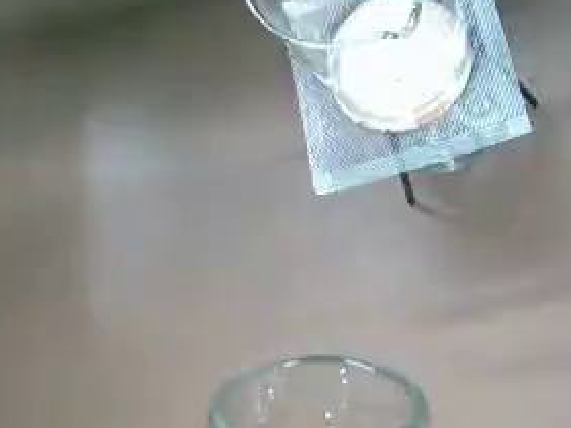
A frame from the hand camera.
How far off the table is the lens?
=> approx. 544 mm
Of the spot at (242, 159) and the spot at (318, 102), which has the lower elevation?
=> the spot at (242, 159)
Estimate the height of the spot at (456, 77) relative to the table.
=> approx. 128 mm
